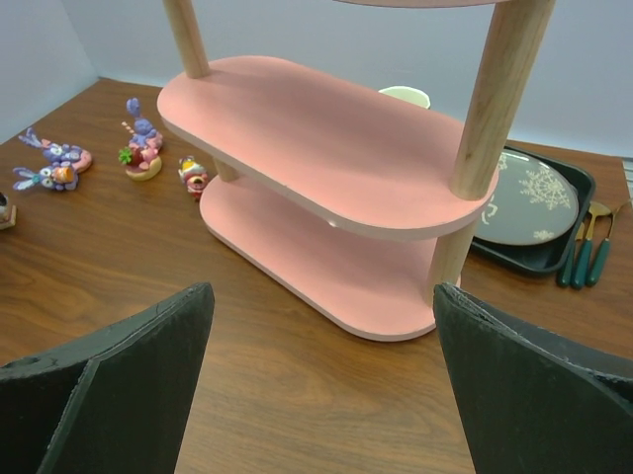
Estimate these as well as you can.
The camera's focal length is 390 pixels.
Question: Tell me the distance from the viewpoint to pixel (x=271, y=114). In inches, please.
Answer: 16 inches.

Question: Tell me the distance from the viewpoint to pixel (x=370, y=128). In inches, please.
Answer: 15 inches.

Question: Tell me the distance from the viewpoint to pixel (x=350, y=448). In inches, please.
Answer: 15 inches.

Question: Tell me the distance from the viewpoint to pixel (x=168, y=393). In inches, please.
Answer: 4 inches.

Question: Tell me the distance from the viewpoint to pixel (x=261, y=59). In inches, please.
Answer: 19 inches.

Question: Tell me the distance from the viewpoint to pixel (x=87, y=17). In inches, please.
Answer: 33 inches.

